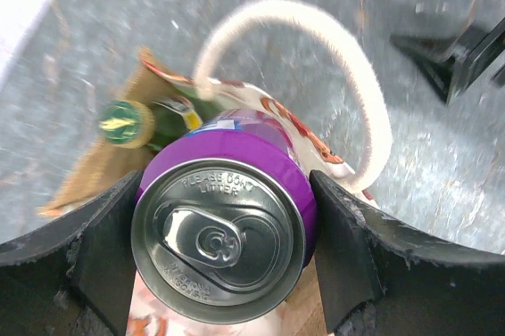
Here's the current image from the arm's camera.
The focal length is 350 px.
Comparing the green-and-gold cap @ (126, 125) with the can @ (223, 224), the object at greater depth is the green-and-gold cap.
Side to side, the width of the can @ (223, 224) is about 6.1 centimeters.
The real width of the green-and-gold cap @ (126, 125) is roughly 3.1 centimeters.
